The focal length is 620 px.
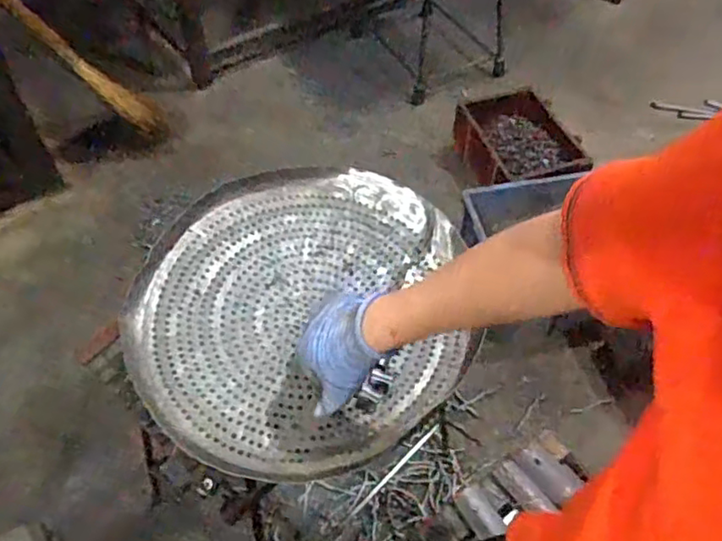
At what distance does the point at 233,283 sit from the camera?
2.441 ft

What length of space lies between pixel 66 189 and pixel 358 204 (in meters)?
1.321

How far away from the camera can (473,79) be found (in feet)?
7.207

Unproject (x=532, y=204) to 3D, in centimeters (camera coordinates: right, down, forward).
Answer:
(42.2, -16.3, 151.4)

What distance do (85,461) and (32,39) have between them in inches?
39.99

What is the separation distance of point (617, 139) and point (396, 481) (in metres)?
1.250

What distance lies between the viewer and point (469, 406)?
4.431ft

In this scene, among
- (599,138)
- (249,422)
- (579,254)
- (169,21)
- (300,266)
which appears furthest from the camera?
(169,21)

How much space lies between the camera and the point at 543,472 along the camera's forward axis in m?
0.663

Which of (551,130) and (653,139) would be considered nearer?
(551,130)

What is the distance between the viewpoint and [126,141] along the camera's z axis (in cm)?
182.6

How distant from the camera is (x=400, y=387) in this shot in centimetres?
66.6

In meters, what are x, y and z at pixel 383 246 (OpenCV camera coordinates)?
(0.029, -0.030, 0.779)

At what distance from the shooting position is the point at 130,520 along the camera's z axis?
124.5 cm

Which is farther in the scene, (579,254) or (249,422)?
(249,422)

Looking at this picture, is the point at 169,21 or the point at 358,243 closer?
the point at 358,243

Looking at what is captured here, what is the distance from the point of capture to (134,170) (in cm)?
186.8

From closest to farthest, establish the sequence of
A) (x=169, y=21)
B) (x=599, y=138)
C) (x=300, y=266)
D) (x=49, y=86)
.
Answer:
(x=300, y=266), (x=49, y=86), (x=599, y=138), (x=169, y=21)

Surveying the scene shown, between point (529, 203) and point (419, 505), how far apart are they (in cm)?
75.6

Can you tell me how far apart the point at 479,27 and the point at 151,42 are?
115.0 centimetres

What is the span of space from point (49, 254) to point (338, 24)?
4.074 feet

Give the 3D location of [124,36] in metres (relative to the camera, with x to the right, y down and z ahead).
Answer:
(-0.835, -0.826, 2.231)

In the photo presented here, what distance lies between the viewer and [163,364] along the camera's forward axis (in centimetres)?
67.9
